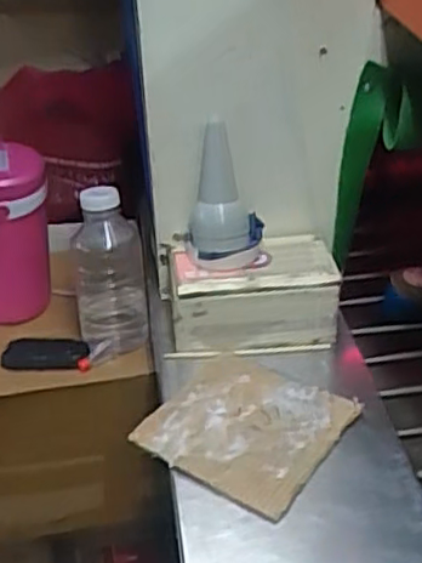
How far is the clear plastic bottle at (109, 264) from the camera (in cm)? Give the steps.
Edge pixels: (100, 185), (116, 356)
Actual size ≈ 22.5 cm
Apparent size = √((116 - 100)² + (356 - 185)²) = 172 px
Focal length ≈ 770 px
Distance from the camera = focal length × actual size / apparent size = 770 × 22.5 / 172 = 100.7 cm
